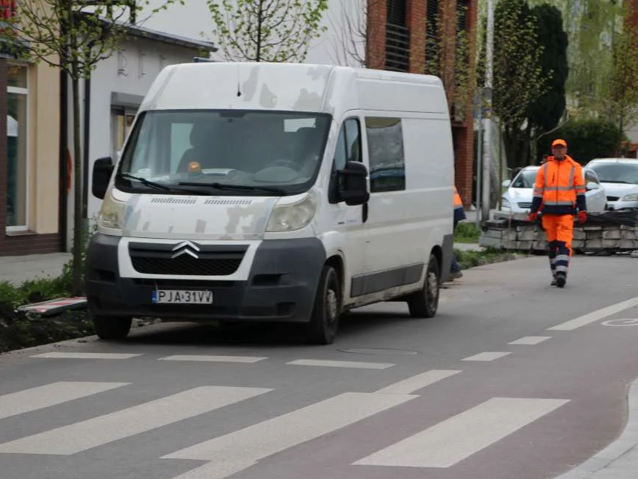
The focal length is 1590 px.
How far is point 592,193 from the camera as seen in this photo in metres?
33.4

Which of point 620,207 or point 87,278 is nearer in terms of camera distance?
point 87,278

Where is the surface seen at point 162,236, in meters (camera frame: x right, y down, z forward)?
(-1.25, -0.02, 12.76)

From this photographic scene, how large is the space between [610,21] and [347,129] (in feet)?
147

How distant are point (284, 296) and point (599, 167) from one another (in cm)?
2732

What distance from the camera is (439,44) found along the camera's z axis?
35.9m

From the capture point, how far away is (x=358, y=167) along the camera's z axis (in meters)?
13.3

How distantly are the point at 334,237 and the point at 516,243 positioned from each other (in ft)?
49.4

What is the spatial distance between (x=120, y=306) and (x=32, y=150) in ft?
40.4

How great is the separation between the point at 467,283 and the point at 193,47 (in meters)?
10.6

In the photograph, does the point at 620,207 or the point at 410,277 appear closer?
the point at 410,277

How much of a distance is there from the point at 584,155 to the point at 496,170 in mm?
7650

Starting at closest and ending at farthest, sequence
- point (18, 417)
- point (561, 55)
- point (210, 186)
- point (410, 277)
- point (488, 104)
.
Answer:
point (18, 417) → point (210, 186) → point (410, 277) → point (488, 104) → point (561, 55)

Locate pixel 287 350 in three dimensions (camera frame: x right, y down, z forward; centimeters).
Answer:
(-26, 90, 1287)

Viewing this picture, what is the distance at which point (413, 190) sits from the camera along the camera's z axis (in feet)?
50.4

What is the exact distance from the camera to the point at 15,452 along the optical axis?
801 cm

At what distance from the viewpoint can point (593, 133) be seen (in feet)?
184

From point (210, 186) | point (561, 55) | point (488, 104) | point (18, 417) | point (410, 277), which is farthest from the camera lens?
point (561, 55)

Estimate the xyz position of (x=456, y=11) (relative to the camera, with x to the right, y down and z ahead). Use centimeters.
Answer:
(323, -538, 3755)

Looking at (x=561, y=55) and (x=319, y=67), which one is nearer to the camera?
(x=319, y=67)

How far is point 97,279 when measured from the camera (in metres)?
13.0

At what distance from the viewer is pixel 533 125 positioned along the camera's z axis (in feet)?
162

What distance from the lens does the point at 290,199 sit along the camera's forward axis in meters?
12.9
